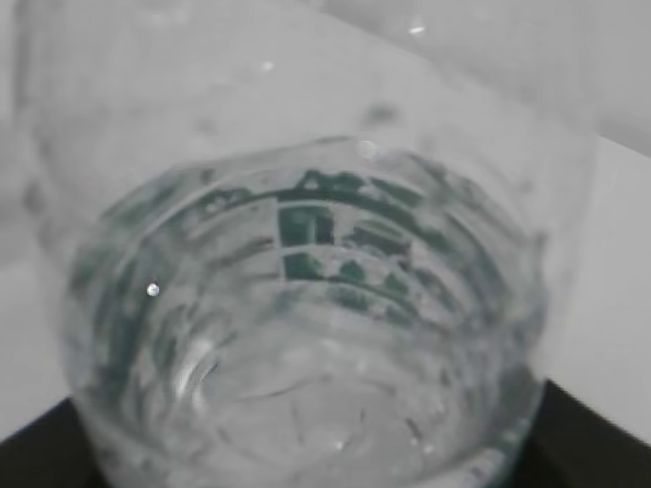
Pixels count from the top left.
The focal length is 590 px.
* **sensor-to-pixel column 374, row 109 distance:** 0.380 m
* **camera depth of pixel column 543, row 282:** 0.297 m
* **farther target (pixel column 649, row 298, pixel column 502, row 66):** pixel column 502, row 66
* **distance camera to pixel column 553, row 328:** 0.275 m
* **est. distance pixel column 543, row 282 to pixel column 649, row 298:** 0.048 m
* **pixel column 424, row 117 z-depth:** 0.378 m
